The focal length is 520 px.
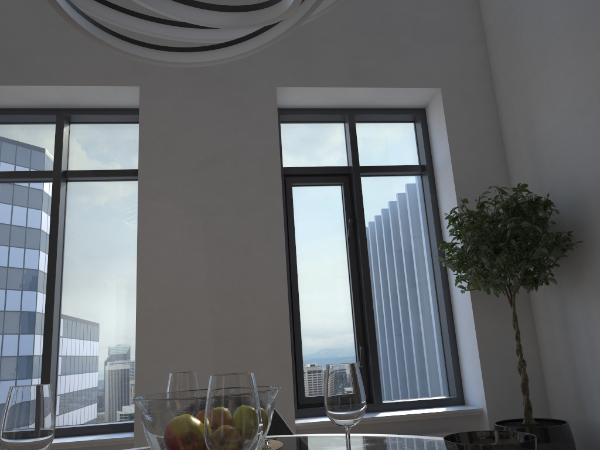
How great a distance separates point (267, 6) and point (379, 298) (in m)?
3.01

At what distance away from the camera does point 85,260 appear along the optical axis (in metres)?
3.88

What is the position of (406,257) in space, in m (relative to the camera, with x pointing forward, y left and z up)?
(4.20, -0.86, -0.26)

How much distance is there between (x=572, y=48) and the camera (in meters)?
3.21

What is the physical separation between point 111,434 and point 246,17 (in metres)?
3.00

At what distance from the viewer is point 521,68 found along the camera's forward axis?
3764 millimetres

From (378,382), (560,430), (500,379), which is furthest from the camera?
(378,382)

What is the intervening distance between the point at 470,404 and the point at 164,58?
3277 mm

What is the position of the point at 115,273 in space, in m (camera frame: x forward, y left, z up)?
(3.89, 1.38, -0.37)

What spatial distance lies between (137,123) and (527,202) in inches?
117

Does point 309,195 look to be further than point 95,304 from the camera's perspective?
Yes

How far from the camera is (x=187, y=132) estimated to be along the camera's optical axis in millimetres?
3743

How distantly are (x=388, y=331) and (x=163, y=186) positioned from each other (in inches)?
79.3

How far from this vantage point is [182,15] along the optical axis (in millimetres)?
1452

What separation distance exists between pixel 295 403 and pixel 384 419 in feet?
2.10

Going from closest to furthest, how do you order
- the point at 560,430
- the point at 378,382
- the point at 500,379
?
1. the point at 560,430
2. the point at 500,379
3. the point at 378,382

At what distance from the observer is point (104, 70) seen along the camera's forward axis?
3789 mm

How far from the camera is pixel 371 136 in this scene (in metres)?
4.43

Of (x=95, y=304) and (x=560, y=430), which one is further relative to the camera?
(x=95, y=304)

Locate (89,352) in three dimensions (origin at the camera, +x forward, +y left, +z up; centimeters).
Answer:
(372, 151, -91)

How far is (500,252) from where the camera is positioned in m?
3.25

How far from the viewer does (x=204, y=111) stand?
3801 millimetres

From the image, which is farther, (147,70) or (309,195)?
(309,195)
